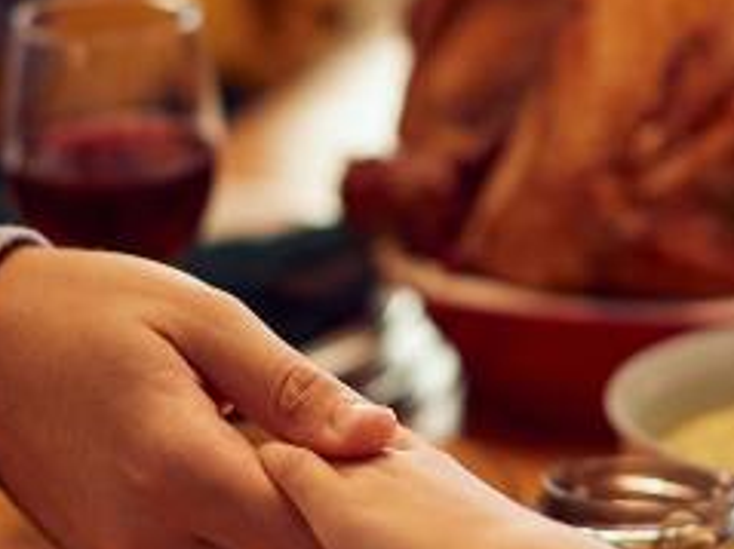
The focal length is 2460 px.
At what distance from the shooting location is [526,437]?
1398mm

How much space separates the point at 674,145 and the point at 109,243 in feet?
1.04

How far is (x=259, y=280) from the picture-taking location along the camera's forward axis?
4.60 ft

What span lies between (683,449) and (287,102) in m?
0.88

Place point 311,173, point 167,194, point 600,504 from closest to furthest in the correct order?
point 600,504 → point 167,194 → point 311,173

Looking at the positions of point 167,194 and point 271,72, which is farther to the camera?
point 271,72

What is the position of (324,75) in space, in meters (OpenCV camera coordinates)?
(-0.04, -0.17, 2.08)

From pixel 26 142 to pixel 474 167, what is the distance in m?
0.26

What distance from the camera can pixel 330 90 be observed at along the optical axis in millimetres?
2039

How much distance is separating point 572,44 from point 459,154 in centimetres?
10

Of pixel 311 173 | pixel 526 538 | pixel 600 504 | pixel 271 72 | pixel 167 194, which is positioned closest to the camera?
pixel 526 538

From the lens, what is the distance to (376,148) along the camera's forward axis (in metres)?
1.88

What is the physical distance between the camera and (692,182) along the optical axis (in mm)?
1365

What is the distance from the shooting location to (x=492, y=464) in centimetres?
135

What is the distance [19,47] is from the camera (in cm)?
134

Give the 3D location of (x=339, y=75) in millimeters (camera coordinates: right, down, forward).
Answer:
(-23, -168, 2078)

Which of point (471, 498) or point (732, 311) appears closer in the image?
point (471, 498)

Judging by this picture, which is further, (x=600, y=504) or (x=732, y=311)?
(x=732, y=311)

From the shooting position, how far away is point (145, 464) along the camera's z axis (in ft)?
3.04

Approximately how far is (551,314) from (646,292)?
57 mm

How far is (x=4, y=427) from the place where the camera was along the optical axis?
3.27ft

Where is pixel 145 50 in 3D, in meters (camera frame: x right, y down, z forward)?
(-0.12, -0.12, 1.34)

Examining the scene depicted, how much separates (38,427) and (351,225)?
47cm
